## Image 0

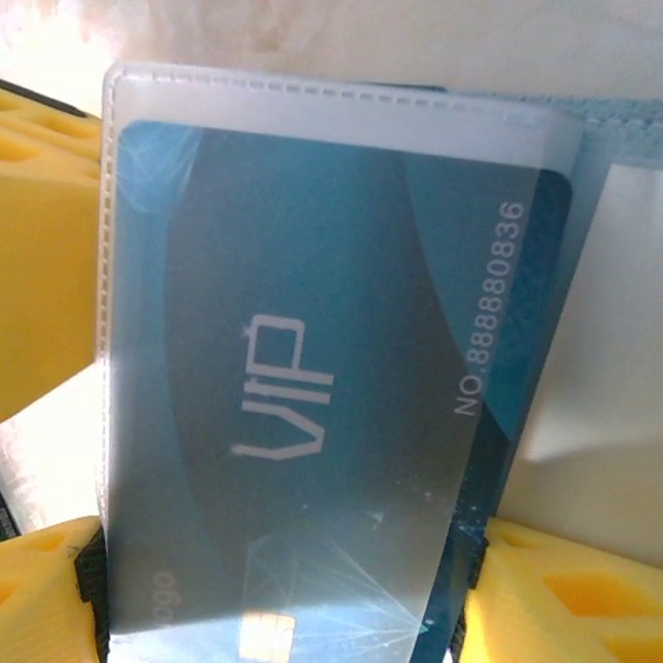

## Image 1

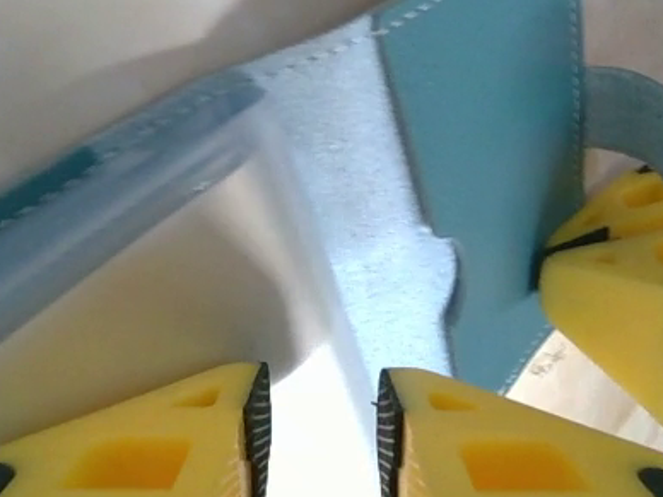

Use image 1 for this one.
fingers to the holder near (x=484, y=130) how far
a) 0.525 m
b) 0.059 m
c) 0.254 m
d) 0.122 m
b
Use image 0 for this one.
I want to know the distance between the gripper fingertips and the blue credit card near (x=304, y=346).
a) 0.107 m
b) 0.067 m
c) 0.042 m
c
